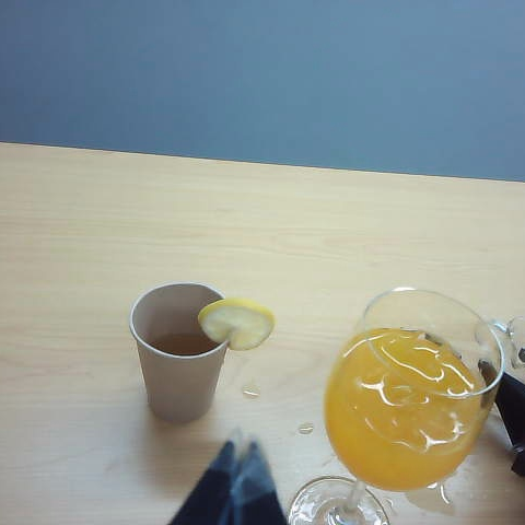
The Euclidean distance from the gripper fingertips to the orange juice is 162 mm.
